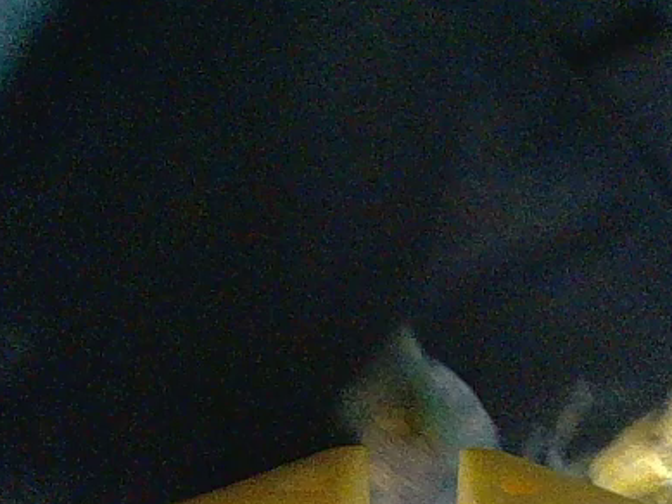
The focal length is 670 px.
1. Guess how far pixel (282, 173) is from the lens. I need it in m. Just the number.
0.091
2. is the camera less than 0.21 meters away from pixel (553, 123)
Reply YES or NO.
YES
